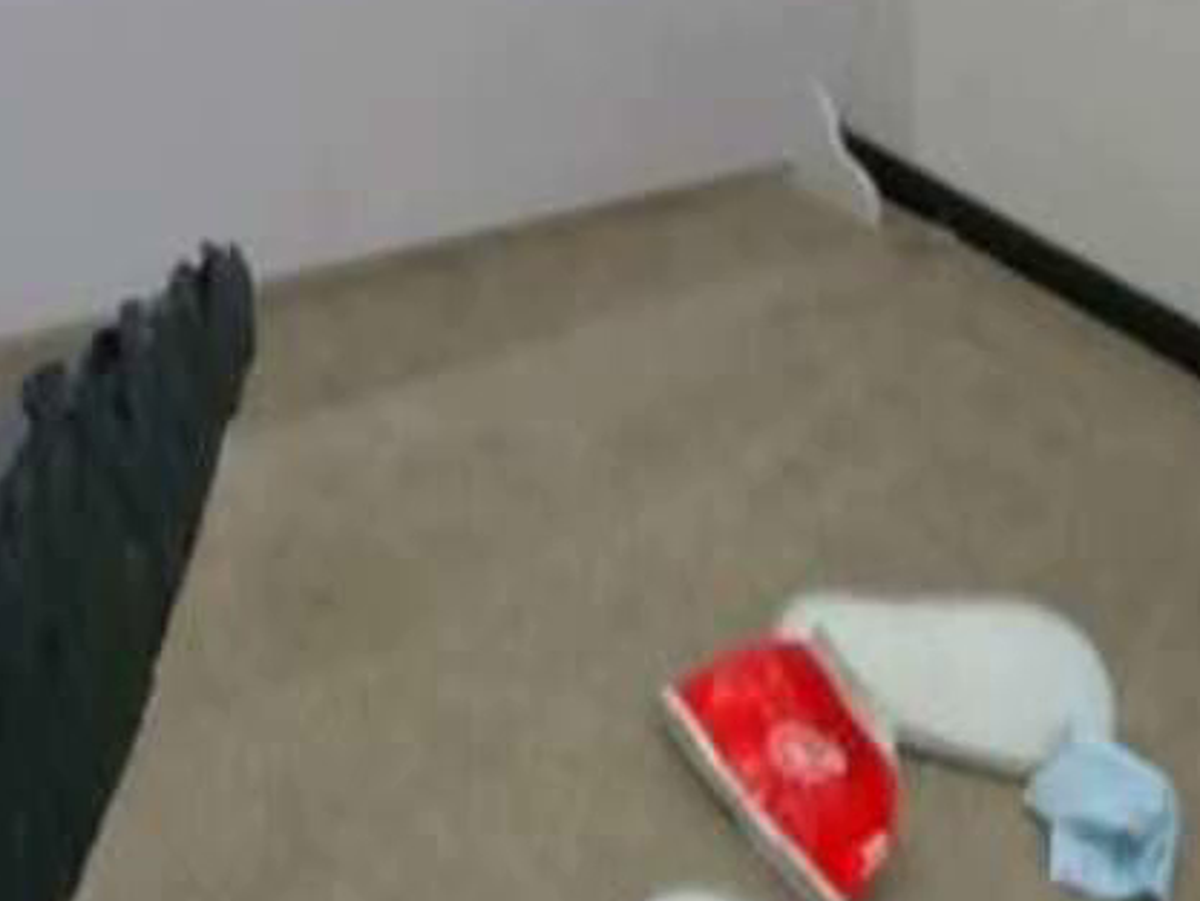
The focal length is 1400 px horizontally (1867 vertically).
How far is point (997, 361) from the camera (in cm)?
157.0
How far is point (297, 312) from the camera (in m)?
1.22
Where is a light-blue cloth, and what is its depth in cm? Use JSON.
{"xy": [1112, 813], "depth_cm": 91.7}
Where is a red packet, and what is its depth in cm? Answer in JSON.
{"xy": [775, 726], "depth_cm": 87.8}
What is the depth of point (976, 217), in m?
1.84
